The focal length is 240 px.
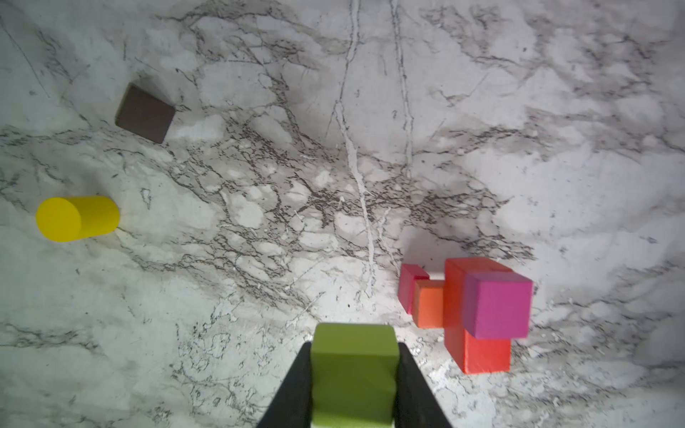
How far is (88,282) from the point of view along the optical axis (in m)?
0.202

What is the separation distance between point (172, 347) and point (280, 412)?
21.4cm

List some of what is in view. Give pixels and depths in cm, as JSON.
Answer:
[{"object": "magenta cube", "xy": [497, 306], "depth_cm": 12.3}, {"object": "dark brown block", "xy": [145, 112], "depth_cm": 17.9}, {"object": "yellow cylinder", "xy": [76, 218], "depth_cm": 16.8}, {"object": "red brick", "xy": [478, 348], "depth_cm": 14.2}, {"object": "lime block", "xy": [354, 370], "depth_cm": 8.0}]

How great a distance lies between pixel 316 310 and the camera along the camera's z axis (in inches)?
8.41

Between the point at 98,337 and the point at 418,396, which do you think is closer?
the point at 418,396

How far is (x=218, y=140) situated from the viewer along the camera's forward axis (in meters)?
0.195

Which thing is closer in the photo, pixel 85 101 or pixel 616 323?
pixel 85 101

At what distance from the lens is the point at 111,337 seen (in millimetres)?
208

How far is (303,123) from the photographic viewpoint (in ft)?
0.644

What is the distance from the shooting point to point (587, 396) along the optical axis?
0.236 metres

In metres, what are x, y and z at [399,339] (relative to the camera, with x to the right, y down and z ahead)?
(0.043, 0.102, 0.220)

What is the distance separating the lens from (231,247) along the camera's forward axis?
20.4 cm

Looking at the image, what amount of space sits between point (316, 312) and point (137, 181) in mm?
181

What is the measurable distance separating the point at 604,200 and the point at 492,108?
13.0 centimetres

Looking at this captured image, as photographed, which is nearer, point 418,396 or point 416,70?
point 418,396

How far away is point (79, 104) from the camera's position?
0.615 feet

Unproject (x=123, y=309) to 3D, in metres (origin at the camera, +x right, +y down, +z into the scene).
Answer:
(-0.198, 0.072, 0.206)

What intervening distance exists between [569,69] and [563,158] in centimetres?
6.9
